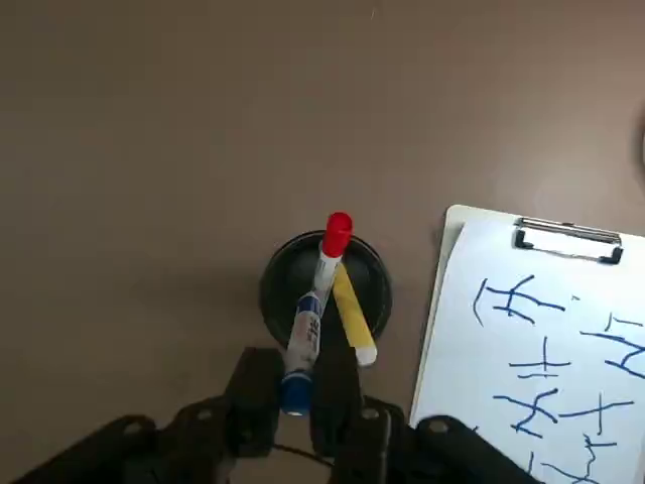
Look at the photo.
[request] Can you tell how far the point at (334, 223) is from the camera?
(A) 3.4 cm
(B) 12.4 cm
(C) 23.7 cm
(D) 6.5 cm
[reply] (C)
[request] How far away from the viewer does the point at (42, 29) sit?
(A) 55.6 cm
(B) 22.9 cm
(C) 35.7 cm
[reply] (C)
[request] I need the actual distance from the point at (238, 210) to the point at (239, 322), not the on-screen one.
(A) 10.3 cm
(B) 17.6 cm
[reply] (A)
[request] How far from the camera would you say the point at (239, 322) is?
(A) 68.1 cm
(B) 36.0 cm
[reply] (B)
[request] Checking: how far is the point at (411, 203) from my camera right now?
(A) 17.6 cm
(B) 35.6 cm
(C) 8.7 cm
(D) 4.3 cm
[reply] (B)
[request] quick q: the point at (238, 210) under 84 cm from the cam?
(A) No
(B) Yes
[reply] (B)
